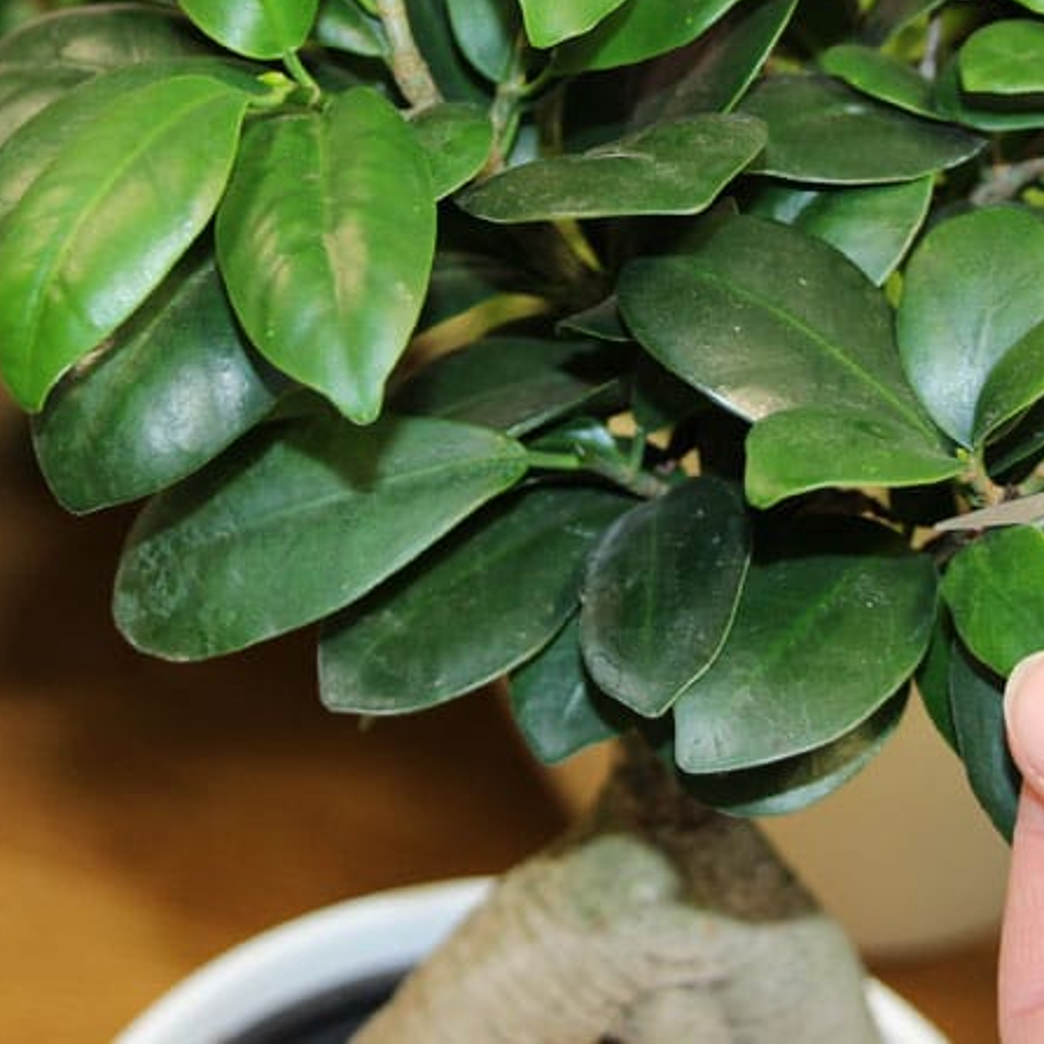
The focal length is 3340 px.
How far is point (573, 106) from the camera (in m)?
0.391
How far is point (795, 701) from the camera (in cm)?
35.1
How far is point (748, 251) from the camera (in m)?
0.362
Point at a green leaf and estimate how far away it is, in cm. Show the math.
Position in the image: (300, 529)
Endpoints: (113, 613), (505, 440)
Apparent size = √((505 − 113)² + (613 − 440)²) = 428 px
Real size ≈ 4.7 cm
Distance = focal length × real size / apparent size = 3340 × 4.7 / 428 = 36.7 cm
